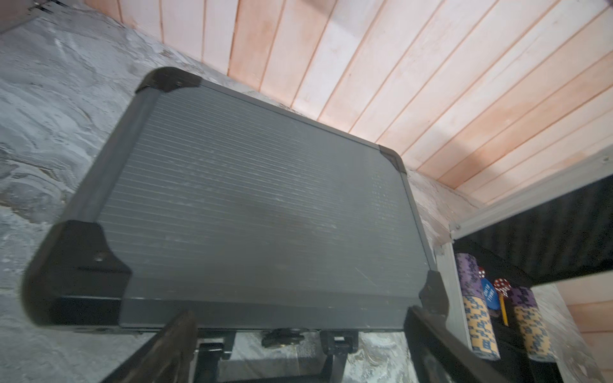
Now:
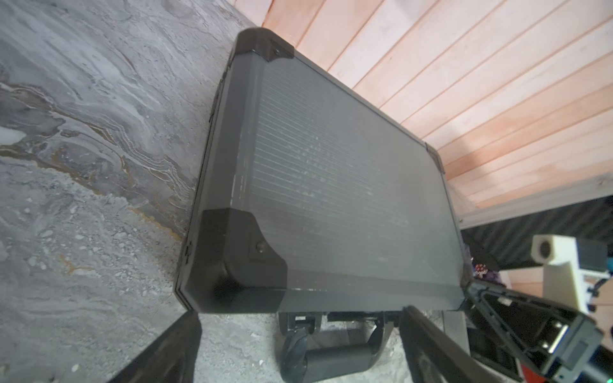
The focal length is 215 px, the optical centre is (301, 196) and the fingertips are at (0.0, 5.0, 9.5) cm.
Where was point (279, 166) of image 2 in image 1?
[152, 180]
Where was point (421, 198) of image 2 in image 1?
[362, 201]
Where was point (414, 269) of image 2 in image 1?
[335, 277]
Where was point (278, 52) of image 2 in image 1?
[180, 83]
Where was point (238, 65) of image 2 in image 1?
[135, 99]
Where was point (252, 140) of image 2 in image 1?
[122, 159]
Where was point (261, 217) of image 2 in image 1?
[111, 228]
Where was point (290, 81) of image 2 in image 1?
[190, 106]
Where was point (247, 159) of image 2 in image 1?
[109, 176]
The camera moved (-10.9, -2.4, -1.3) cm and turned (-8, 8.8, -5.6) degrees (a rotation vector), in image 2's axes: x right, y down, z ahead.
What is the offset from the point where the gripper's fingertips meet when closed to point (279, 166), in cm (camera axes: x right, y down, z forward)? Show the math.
Same point in image 1: (152, 180)
Lens distortion: small
With the camera's turn undone = (152, 180) rotated by (8, -8.8, 5.6) degrees = (96, 126)
Disparity in x = 96 − 279 = -183 px
Pixels from centre = 96 − 301 = -205 px
Depth = (focal length × move right − pixels from centre × move ahead) / disparity = (215 × (-10.9) − (-205) × (-1.3)) / (-183) = (-2343.5 − 266.5) / (-183) = -2610 / (-183) = 14.3 cm
Right of the camera ≈ -1.4 cm
Down from the camera ≈ -1.8 cm
Offset = (right, down, depth) − fingertips = (-1.4, -1.8, 14.3) − (0.0, 5.0, 9.5) = (-1.4, -6.8, 4.8) cm
Is that point where the fingertips would close? no
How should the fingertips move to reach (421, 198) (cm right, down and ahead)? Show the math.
Same point in image 1: (362, 201)
Lens distortion: small
With the camera's turn undone = (362, 201) rotated by (8, -8.8, 5.6) degrees = (328, 175)
Disparity in x = 328 − 421 = -93 px
Pixels from centre = 328 − 301 = 27 px
Depth = (focal length × move right − pixels from centre × move ahead) / disparity = (215 × (-10.9) − 27 × (-1.3)) / (-93) = (-2343.5 − (-35.1)) / (-93) = -2308.4 / (-93) = 24.8 cm
Right of the camera = (x − centre x) × depth / focal length = (421 − 301) × 24.8 / 215 = 13.8 cm
Down from the camera = (y − centre y) × depth / focal length = (198 − 196) × 24.8 / 215 = 0.2 cm
Offset = (right, down, depth) − fingertips = (13.8, 0.2, 24.8) − (0.0, 5.0, 9.5) = (13.8, -4.8, 15.3) cm
Is that point where the fingertips would close? no
